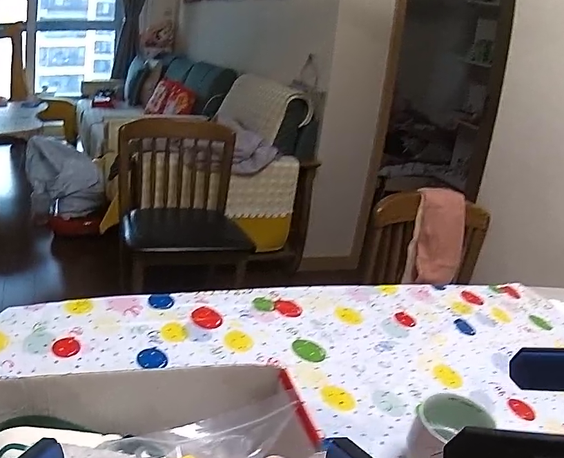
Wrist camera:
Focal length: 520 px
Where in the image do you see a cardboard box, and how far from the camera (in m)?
(125, 392), 0.39 m
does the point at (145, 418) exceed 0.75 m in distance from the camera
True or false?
false
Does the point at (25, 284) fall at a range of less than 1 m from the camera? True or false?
false
